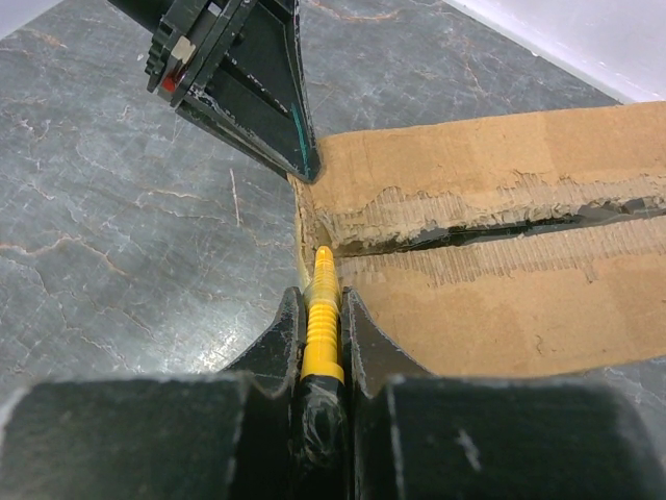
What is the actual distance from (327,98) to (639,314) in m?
0.376

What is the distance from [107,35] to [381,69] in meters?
0.343

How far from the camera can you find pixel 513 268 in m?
0.214

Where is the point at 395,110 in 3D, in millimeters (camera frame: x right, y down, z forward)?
(75, -161, 468)

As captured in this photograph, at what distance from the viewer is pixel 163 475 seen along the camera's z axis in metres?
0.030

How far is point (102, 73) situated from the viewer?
480 millimetres

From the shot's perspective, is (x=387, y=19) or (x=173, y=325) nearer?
(x=173, y=325)

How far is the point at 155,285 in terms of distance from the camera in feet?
1.268

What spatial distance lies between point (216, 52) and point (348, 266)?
4.61 inches

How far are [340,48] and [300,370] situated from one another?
497 mm

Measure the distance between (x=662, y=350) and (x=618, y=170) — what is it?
103 millimetres

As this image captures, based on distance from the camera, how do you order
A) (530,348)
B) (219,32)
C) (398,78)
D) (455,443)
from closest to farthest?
1. (455,443)
2. (219,32)
3. (530,348)
4. (398,78)

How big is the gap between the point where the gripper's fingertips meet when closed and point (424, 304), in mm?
75

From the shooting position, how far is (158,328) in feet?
1.221

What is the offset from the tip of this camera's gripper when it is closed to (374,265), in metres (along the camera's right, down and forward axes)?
(0.025, -0.011, 0.063)

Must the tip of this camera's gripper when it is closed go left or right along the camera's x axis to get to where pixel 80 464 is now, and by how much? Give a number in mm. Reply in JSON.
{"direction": "left", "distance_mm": 17}

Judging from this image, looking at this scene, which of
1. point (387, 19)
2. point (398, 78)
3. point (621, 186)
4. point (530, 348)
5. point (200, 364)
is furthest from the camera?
point (387, 19)

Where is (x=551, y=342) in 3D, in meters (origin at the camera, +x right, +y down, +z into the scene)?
(0.109, 0.045, 0.200)

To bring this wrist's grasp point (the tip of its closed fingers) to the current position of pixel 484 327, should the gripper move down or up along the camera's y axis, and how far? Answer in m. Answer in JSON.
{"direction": "down", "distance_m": 0.020}

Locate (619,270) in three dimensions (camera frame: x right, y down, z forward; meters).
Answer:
(0.154, 0.011, 0.215)

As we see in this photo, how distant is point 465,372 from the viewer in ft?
0.635

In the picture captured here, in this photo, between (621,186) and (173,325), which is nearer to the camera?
(621,186)

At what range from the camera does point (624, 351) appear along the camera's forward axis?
0.654ft

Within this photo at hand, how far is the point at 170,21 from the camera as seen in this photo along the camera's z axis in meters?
0.166

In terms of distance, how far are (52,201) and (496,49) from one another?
544 mm

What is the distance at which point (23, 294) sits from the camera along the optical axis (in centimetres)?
38.1

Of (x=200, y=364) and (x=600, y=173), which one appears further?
(x=200, y=364)
